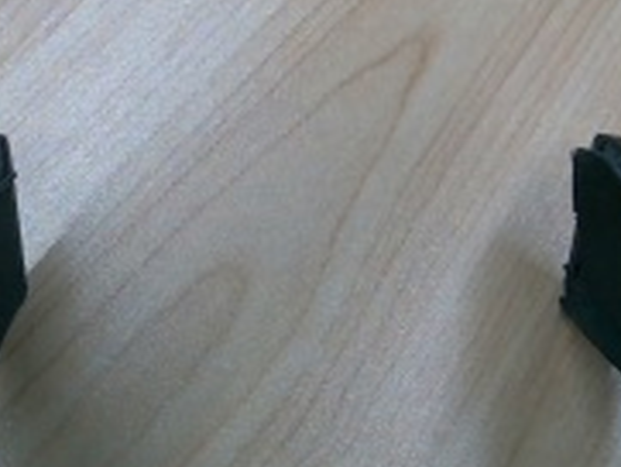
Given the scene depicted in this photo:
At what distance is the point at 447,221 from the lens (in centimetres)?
10.8

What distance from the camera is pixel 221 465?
92 millimetres

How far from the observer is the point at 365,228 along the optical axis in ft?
0.349

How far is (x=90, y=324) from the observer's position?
98mm

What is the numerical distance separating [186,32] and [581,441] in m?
0.082

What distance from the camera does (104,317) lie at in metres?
0.098

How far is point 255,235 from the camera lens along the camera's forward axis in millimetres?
105

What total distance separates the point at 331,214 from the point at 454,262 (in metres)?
0.018

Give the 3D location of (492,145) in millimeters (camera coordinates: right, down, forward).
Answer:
(27, -13, 113)

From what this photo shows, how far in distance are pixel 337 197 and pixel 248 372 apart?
28 millimetres

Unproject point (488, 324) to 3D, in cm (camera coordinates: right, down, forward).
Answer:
(2.4, 1.2, 10.3)

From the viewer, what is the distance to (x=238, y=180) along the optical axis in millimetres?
108

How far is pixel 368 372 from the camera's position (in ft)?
0.324

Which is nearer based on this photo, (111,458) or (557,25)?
(111,458)

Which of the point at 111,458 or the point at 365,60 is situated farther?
the point at 365,60

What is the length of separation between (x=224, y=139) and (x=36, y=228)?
3.0 cm

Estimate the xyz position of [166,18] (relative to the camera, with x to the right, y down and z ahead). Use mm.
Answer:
(-23, -35, 118)

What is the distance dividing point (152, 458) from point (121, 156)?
0.141ft

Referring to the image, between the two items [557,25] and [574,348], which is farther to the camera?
[557,25]

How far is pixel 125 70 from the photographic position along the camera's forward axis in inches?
4.46

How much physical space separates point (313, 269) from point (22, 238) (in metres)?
0.041
